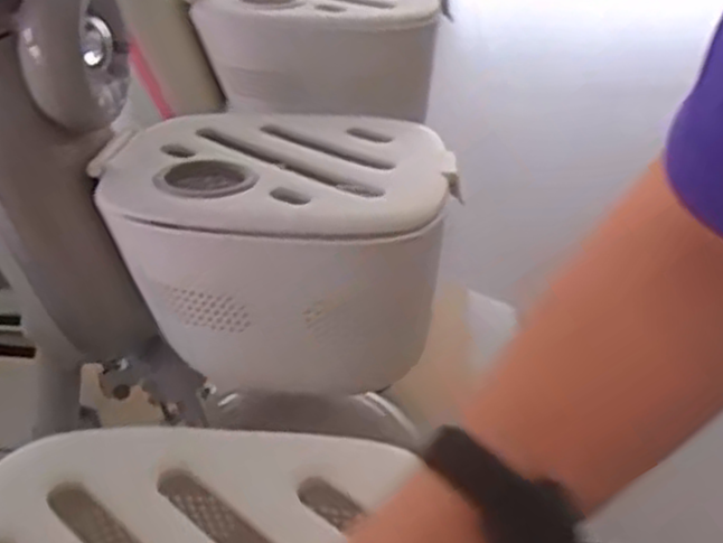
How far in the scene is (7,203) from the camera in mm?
778

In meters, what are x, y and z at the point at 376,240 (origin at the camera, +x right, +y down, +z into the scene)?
(0.010, -0.025, 0.703)

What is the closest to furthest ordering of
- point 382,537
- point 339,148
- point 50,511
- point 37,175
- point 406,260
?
point 382,537 → point 50,511 → point 406,260 → point 37,175 → point 339,148

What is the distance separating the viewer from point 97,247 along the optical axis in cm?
84.6

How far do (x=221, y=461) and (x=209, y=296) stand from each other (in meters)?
0.194

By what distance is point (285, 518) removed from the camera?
531mm

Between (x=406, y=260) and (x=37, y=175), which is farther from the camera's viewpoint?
(x=37, y=175)

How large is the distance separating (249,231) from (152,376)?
0.822 feet

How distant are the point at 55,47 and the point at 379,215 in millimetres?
323

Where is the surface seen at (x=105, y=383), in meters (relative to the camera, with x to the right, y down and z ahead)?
(-0.286, 0.124, 0.957)

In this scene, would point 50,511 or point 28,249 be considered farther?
point 28,249

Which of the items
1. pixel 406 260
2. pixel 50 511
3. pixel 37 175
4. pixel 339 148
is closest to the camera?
pixel 50 511

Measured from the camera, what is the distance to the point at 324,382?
77.8 centimetres

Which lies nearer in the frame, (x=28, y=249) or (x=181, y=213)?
(x=181, y=213)

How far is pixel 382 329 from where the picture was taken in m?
0.758

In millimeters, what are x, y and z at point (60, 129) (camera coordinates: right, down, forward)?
(-280, -132, 786)

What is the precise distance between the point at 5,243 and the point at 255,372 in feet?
0.891

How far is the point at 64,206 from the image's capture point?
0.813 m

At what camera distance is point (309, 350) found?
0.756 m

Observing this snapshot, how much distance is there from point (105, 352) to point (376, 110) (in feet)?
1.302

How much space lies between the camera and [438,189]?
2.567 feet

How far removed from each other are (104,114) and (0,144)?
10.2 cm

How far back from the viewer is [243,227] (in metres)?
0.708
